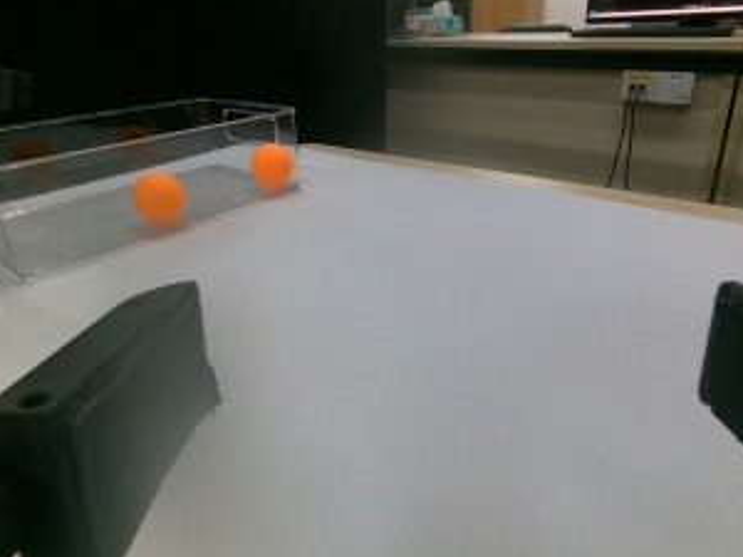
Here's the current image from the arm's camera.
The orange ball at <162, 196> has a width of 41 mm.
